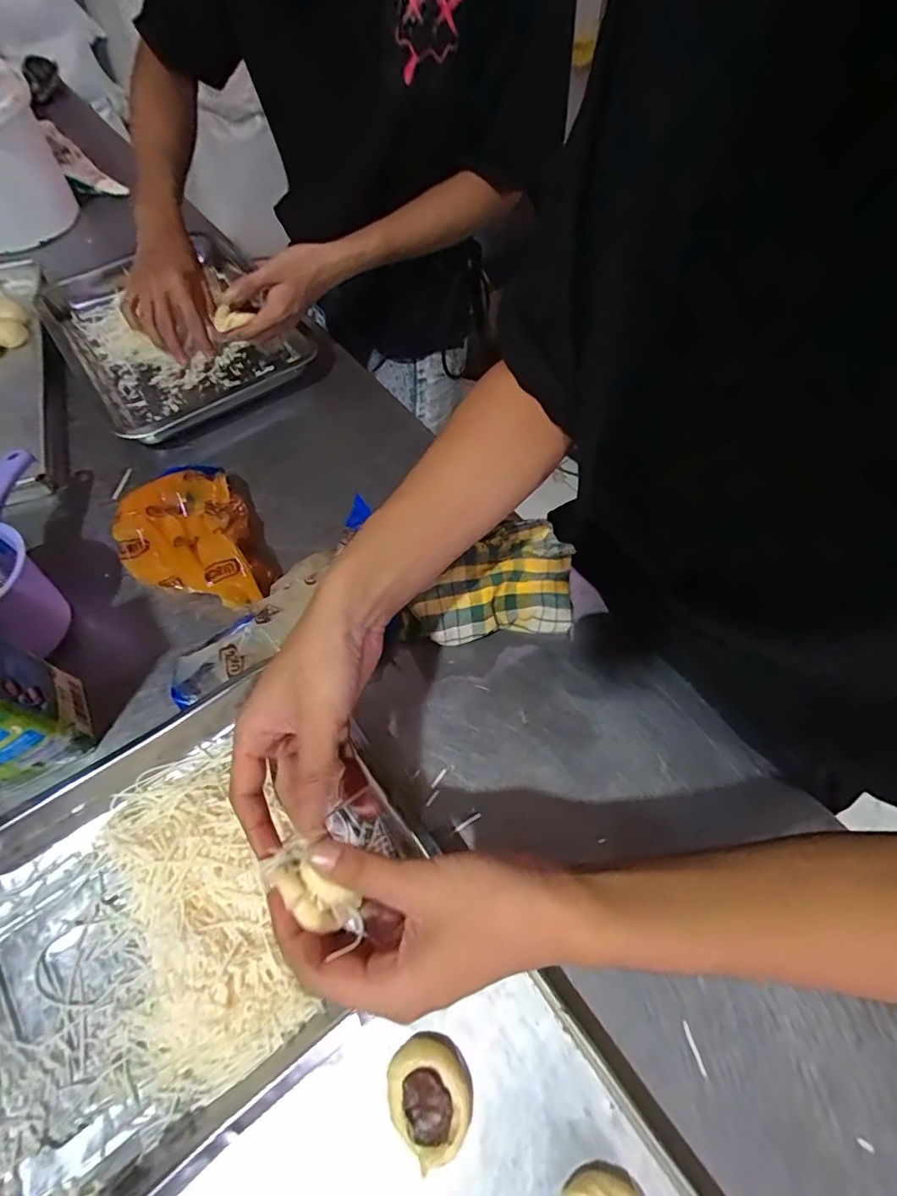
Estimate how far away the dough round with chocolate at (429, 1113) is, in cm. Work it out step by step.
Edge pixels: (425, 1031), (425, 1176)
Physical size: about 9.1 cm
Size in pixels = 1176 - 1031 = 145 px
Focal length: about 510 px
Depth = focal length * physical size / size in pixels = 510 * 9.1 / 145 = 32.0 cm
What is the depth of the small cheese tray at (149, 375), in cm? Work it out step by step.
Edge pixels: (42, 284), (284, 384)
Physical size: about 34.6 cm
Size in pixels = sqrt((284 - 42)^2 + (384 - 284)^2) = 262 px
Depth = focal length * physical size / size in pixels = 510 * 34.6 / 262 = 67.4 cm
